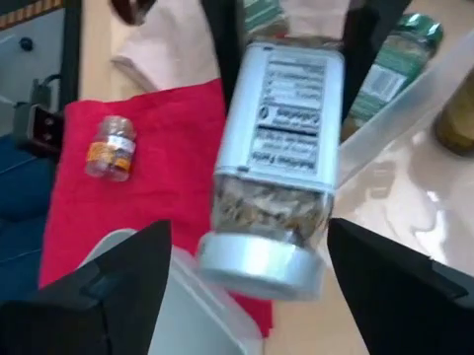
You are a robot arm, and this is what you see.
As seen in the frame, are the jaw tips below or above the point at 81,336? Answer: Above.
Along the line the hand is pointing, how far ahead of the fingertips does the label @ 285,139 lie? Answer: 0.014 m.
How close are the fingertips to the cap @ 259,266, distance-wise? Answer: 0.017 m.
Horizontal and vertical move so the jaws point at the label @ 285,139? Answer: Right: 0.012 m, then up: 0.028 m.
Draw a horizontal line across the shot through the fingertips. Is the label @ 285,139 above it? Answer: Yes.
